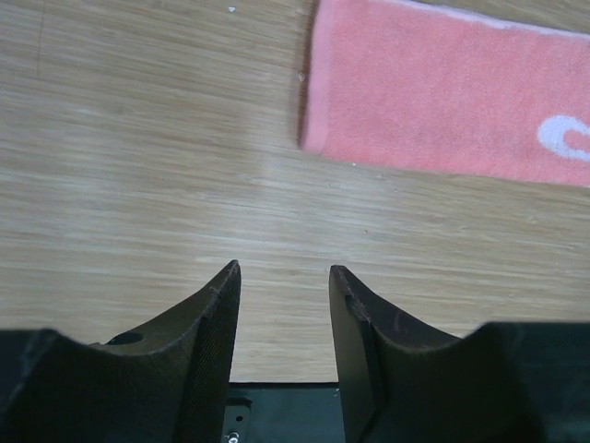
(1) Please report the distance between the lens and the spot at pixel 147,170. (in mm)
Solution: 255
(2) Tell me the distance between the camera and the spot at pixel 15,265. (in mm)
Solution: 256
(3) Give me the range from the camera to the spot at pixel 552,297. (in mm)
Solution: 383
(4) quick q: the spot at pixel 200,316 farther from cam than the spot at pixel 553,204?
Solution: no
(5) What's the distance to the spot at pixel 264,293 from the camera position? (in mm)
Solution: 306
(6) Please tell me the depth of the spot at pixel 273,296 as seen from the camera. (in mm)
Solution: 309
